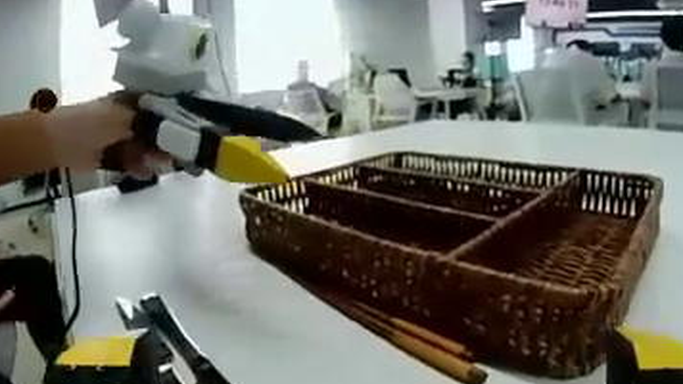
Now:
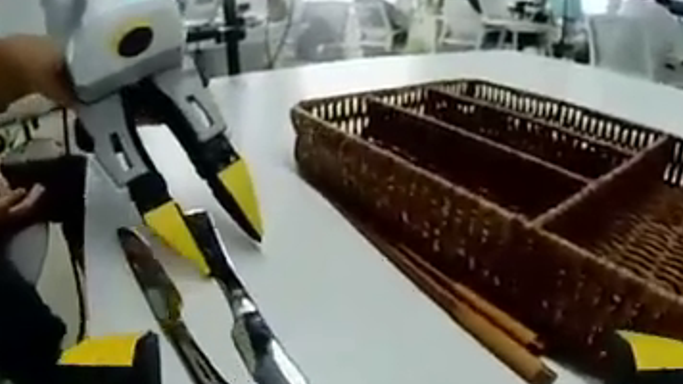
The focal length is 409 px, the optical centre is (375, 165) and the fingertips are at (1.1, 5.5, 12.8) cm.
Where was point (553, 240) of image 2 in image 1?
[463, 267]
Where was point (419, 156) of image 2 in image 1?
[354, 223]
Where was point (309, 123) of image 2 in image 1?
[256, 206]
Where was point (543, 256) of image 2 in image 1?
[458, 281]
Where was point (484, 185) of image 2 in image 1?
[413, 240]
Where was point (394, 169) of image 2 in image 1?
[331, 235]
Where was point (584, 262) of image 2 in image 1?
[490, 279]
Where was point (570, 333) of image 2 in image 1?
[496, 340]
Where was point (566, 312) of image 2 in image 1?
[486, 323]
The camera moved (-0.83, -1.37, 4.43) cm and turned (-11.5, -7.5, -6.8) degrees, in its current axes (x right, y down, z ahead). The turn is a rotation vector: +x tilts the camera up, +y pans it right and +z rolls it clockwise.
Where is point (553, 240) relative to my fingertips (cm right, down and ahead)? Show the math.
Same point in image 1: (463, 267)
Lens distortion: too large to triangulate
Estimated depth ~ 15.9 cm
Right of the camera ~ 7.5 cm
Down from the camera ~ 3.2 cm
Offset = (right, down, depth) - fingertips = (7.5, 3.2, 15.9) - (1.1, 5.5, 12.8) = (6.4, -2.3, 3.1) cm
Between the fingers? no
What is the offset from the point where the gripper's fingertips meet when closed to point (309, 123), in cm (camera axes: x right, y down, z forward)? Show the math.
Same point in image 1: (256, 206)
Lens distortion: too large to triangulate
Estimated depth ~ 32.3 cm
Right of the camera = (x - centre x) * depth / focal length = (309 - 375) * 32.3 / 409 = -5.2 cm
Down from the camera = (y - centre y) * depth / focal length = (123 - 165) * 32.3 / 409 = -3.3 cm
Offset = (right, down, depth) - fingertips = (-5.2, -3.3, 32.3) - (1.1, 5.5, 12.8) = (-6.3, -8.8, 19.5) cm
Between the fingers? no
